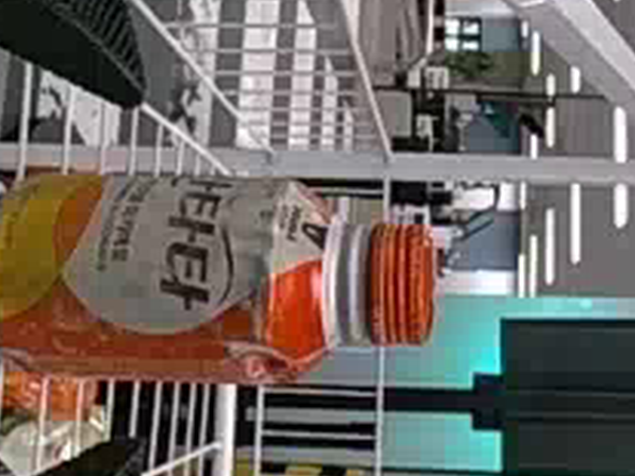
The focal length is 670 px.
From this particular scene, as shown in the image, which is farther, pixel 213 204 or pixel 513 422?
pixel 513 422

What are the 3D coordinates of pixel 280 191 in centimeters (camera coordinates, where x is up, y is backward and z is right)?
(1.3, -20.0, -1.0)

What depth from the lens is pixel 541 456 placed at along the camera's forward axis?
4.170ft

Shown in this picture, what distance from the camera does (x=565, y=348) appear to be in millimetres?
1298

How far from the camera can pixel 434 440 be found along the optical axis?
6.167 ft

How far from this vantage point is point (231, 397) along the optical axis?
1.406 feet

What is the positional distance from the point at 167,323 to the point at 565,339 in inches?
49.41

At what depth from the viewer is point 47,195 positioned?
211 mm

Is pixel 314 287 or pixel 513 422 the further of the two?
pixel 513 422

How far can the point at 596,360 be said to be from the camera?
4.177 feet

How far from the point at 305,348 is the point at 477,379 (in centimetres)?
117.5

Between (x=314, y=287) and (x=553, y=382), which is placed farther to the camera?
(x=553, y=382)

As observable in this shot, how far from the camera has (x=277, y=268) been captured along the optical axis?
7.34 inches

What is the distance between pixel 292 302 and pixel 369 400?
1.19 metres

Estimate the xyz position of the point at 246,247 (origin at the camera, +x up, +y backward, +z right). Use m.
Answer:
(-0.003, -0.188, -0.019)

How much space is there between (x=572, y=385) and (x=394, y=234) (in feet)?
3.99

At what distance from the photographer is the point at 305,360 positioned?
7.94 inches

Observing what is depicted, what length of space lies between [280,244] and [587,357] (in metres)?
1.25

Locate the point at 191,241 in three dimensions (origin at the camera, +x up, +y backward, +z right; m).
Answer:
(-0.001, -0.191, -0.034)

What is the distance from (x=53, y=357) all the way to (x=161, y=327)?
38 mm

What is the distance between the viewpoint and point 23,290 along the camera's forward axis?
19.9 centimetres
